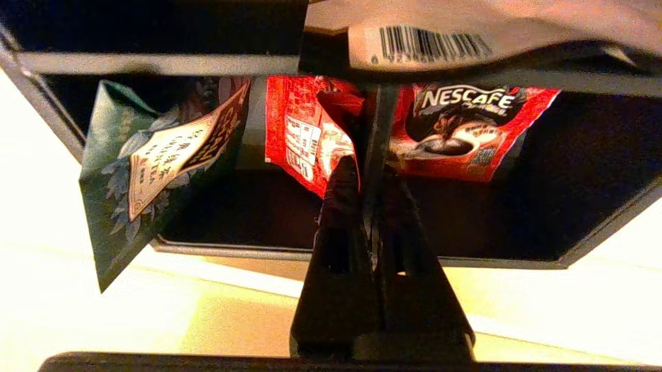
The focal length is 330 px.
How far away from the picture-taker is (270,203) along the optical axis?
171 millimetres

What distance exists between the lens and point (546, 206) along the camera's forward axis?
15.7cm

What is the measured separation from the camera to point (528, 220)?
6.53 inches

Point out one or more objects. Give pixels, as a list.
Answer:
- green packet (139, 170)

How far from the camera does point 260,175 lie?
0.18 metres

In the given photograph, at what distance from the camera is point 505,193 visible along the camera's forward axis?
177mm

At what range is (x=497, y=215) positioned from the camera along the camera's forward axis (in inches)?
6.66

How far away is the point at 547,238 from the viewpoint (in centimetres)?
15.6

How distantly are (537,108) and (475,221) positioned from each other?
0.06 metres

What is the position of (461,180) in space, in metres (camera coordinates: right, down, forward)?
(0.070, -0.004, 0.183)

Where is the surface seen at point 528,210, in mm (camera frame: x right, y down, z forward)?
(99, 11, 167)

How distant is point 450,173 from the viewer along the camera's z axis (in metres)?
0.18
